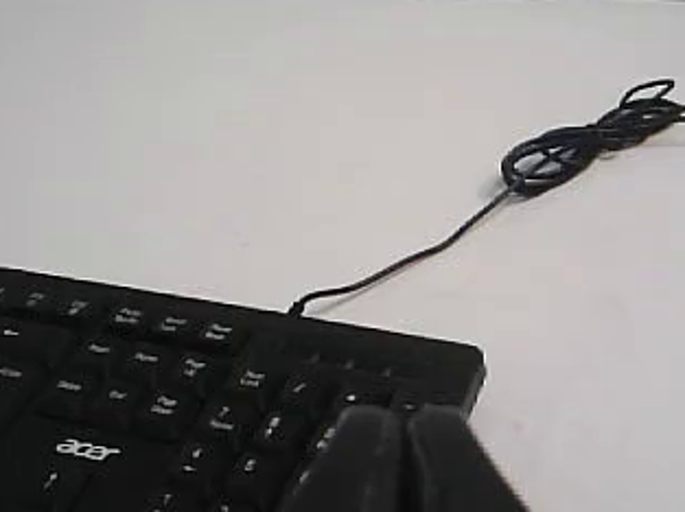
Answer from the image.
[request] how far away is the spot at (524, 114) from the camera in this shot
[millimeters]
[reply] 564
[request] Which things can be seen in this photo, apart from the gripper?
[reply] A keyboard and its bundled cable
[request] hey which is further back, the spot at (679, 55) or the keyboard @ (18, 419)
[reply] spot at (679, 55)
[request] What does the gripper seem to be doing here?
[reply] Reaching over or handling a keyboard
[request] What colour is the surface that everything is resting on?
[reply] The surface is white or pale grey.
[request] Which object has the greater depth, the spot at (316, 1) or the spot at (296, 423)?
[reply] spot at (316, 1)
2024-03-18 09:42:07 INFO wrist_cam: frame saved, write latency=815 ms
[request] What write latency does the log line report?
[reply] 815 ms
